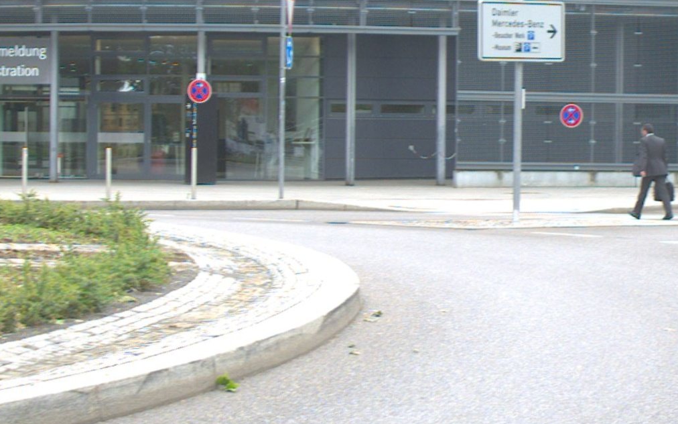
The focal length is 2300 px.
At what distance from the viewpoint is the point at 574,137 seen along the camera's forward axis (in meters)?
64.4

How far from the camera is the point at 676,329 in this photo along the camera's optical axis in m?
16.8

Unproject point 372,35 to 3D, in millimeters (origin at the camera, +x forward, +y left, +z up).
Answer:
(60137, -871, 4584)

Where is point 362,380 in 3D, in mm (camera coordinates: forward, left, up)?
(13176, -131, -956)

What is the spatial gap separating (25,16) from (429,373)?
47.0m

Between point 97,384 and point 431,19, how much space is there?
1907 inches

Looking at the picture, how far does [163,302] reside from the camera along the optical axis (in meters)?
16.0

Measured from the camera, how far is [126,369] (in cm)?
1195

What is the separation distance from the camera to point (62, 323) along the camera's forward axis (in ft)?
44.9

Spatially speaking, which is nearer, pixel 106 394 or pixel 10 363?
pixel 106 394

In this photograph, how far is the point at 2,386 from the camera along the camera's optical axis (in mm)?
11595

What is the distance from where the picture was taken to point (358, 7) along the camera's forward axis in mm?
58718

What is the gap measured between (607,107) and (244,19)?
1075 cm

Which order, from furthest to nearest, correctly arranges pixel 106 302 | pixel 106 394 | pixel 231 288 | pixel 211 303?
pixel 231 288 > pixel 211 303 > pixel 106 302 > pixel 106 394

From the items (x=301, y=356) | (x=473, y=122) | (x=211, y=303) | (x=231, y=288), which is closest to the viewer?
(x=301, y=356)

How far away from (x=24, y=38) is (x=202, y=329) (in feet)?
155

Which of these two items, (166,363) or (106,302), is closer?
(166,363)

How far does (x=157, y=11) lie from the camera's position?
62.5 m

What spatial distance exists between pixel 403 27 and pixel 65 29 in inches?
400

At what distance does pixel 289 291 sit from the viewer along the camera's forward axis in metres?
17.5

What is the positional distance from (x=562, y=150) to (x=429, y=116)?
470cm

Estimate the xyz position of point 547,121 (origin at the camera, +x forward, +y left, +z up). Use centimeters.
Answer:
(6015, -546, 234)

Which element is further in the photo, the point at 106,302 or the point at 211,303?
the point at 211,303
